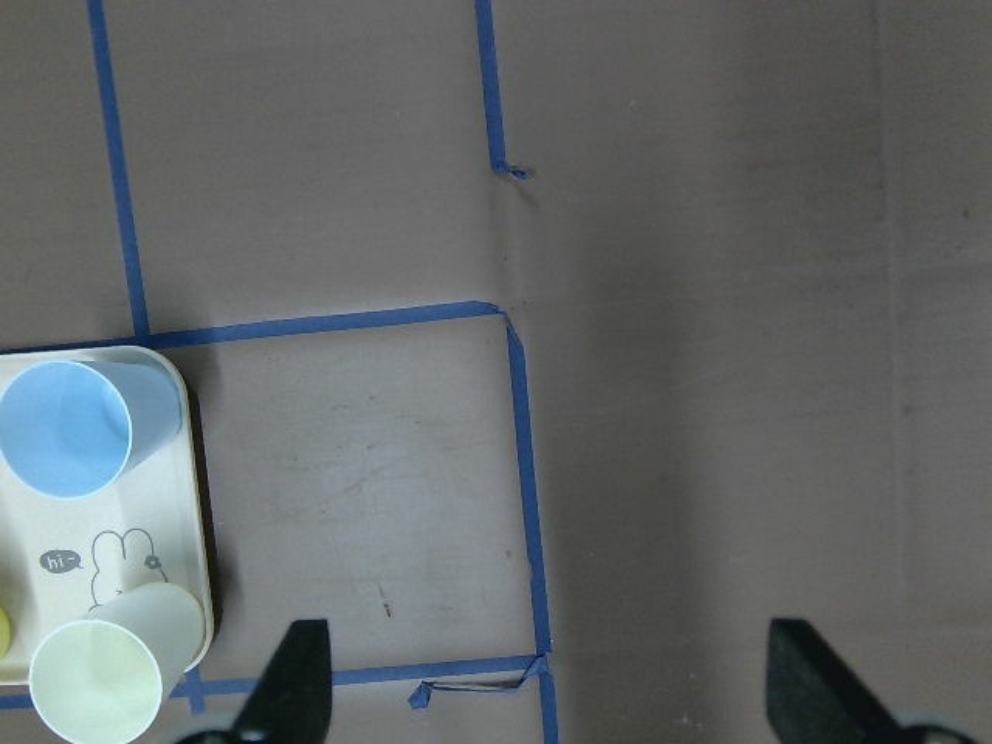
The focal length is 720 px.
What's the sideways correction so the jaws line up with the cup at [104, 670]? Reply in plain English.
Roughly 26.8 centimetres to the left.
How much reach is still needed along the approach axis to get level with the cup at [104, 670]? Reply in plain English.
I'd say 28.0 centimetres.
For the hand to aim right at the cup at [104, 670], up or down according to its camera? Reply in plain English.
It's down.
